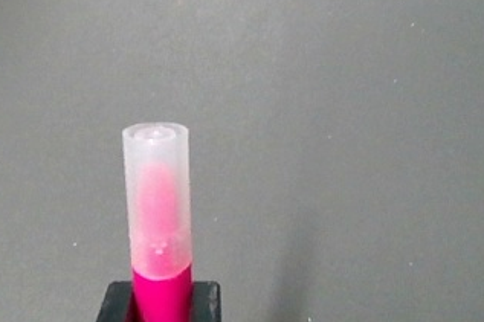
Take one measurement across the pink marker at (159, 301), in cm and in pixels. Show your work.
Physical span ≈ 1.3 cm
Edge pixels: (136, 303), (189, 300)
Apparent span = √((189 − 136)² + (303 − 300)²) = 53 px
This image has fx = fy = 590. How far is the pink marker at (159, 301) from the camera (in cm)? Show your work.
Distance = focal length × physical span ÷ apparent span = 590 × 1.3 ÷ 53 = 14.5 cm
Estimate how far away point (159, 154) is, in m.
0.134
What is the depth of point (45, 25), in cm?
39.6
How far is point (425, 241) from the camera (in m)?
0.304
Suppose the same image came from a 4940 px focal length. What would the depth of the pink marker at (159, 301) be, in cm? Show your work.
Distance = focal length × physical span ÷ apparent span = 4940 × 1.3 ÷ 53 = 121.2 cm
